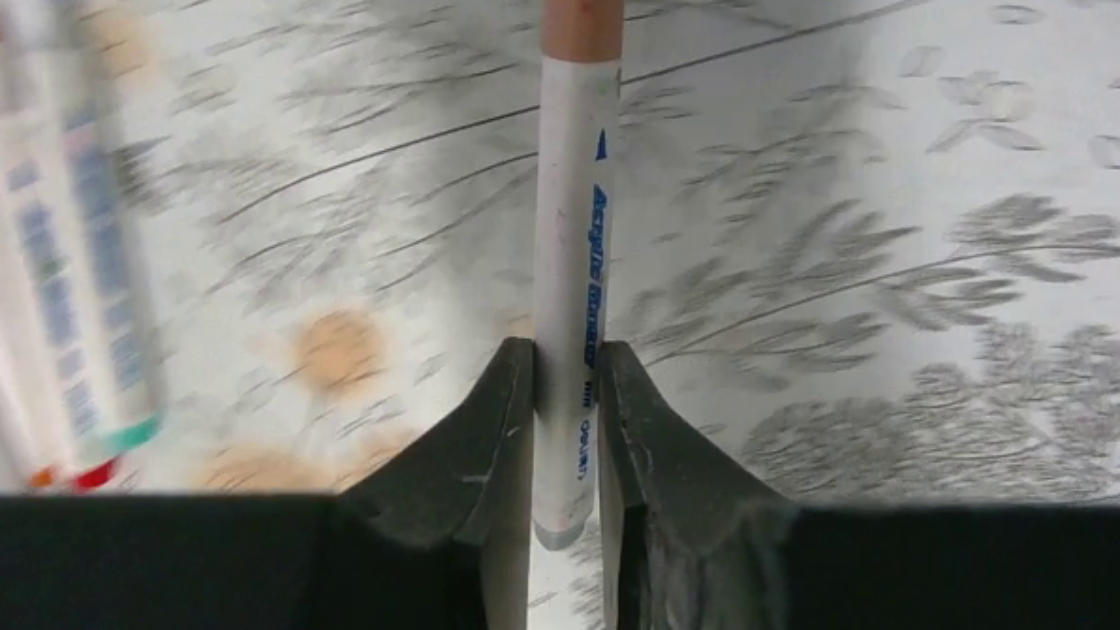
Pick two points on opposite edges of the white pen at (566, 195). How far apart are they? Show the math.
Real size ≈ 1.2 cm
Endpoints: (538, 194), (609, 198)
Size in the image = √((609 − 538)² + (198 − 194)²) = 71 px
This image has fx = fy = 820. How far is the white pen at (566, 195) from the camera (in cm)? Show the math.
Depth = focal length × real size / size in the image = 820 × 1.2 / 71 = 13.9 cm
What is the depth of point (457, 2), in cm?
15.7
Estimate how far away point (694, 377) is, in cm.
17.9
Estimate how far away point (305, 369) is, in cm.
19.0
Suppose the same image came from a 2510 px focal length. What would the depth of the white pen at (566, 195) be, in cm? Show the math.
Depth = focal length × real size / size in the image = 2510 × 1.2 / 71 = 42.4 cm
